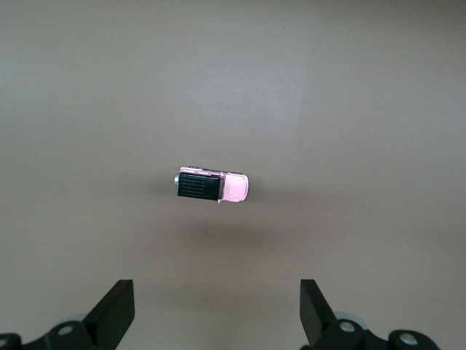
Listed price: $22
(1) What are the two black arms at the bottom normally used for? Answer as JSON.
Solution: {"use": "gripping objects"}
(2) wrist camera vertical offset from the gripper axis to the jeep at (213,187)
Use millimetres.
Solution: up by 19 millimetres
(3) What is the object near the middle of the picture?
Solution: It looks like a small pink and black toy vehicle.
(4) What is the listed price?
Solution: The listed price is $22.
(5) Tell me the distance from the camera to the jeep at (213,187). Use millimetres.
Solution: 487 millimetres
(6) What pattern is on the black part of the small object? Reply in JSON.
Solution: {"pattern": "parallel ridges"}
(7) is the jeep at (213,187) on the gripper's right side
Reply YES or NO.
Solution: NO
